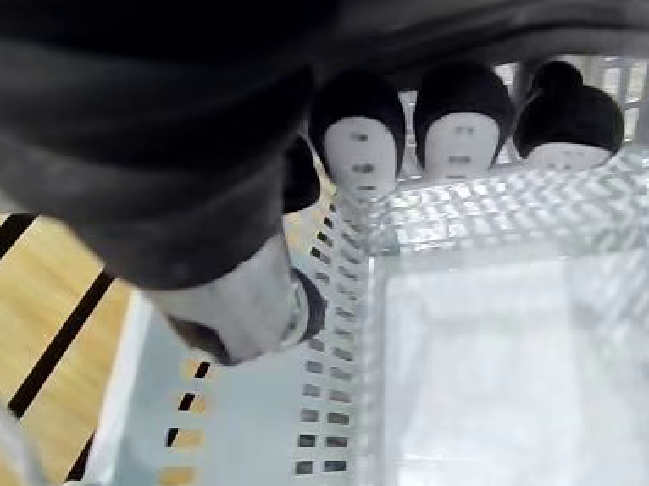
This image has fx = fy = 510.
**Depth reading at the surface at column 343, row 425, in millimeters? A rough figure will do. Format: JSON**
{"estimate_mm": 342}

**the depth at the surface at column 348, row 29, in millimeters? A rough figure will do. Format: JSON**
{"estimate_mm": 78}

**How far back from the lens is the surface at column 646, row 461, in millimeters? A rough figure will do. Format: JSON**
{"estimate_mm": 300}

